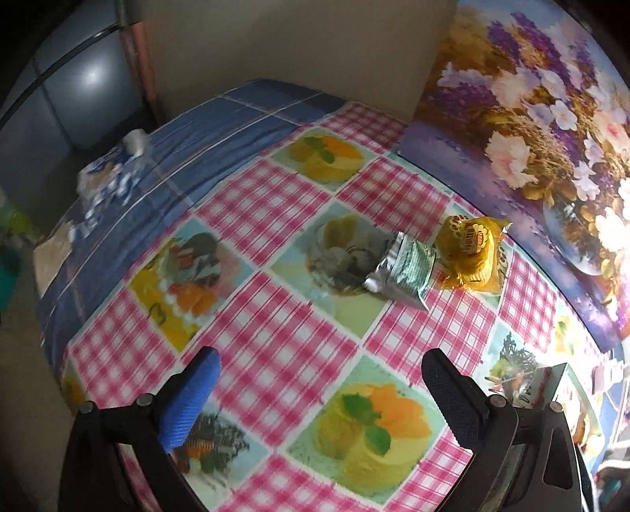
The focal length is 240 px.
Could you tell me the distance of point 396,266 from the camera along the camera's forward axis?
216 millimetres

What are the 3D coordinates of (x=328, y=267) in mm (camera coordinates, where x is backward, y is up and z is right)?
(-243, 10, 10)

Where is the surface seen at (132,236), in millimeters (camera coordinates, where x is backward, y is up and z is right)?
(-248, 54, -247)

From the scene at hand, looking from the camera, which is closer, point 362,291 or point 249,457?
point 249,457

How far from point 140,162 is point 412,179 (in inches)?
16.88

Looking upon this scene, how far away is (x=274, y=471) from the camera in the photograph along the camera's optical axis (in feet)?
0.52

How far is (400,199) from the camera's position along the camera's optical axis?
287mm

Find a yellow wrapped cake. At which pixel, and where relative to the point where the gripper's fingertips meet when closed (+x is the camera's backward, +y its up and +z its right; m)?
[471,250], offset (-0.091, 0.063, 0.163)

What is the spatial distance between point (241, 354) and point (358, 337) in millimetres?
108

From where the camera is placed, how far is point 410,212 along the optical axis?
27.9cm

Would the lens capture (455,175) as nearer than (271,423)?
No

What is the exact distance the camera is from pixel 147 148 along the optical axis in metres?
0.30

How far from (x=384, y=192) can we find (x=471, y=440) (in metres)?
0.29

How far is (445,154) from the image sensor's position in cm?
27.9

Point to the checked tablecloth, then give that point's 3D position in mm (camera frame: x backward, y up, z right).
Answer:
[276,339], at (-211, -56, -38)

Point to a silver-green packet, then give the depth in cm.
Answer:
[402,271], 21.5 cm

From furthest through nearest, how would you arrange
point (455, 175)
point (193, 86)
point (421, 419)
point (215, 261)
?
point (193, 86)
point (455, 175)
point (215, 261)
point (421, 419)

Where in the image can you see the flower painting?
(532,130)

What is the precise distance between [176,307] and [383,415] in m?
0.23

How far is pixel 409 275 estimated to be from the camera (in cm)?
21.4

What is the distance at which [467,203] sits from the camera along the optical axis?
0.30m
